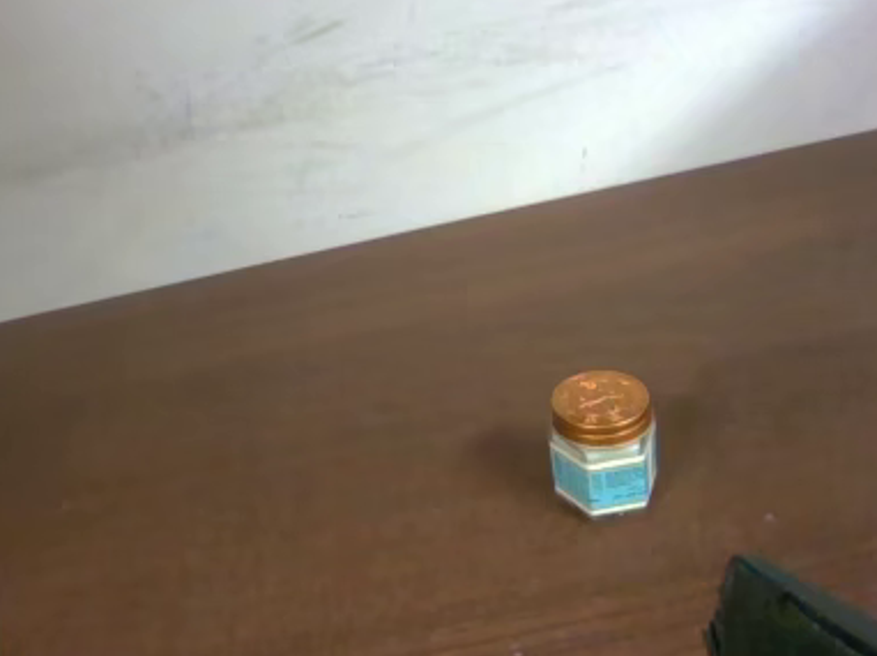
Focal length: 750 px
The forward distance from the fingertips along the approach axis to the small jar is 177 millimeters.
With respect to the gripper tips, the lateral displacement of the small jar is 99 millimeters to the right.
